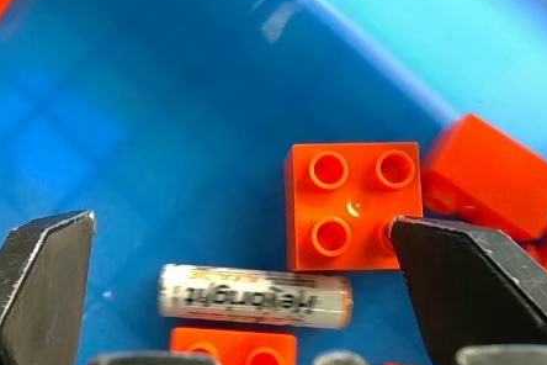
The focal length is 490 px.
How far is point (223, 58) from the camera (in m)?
0.140
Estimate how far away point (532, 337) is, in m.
0.063
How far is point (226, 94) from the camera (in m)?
0.139
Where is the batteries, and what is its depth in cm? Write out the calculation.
Location: (255, 296)
Opposite edges: (159, 289), (352, 304)
Size in pixels = sqrt((352 - 159)**2 + (304 - 289)**2) = 194 px
Real size ~ 4.7 cm
Distance = focal length * real size / size in pixels = 490 * 4.7 / 194 = 11.9 cm
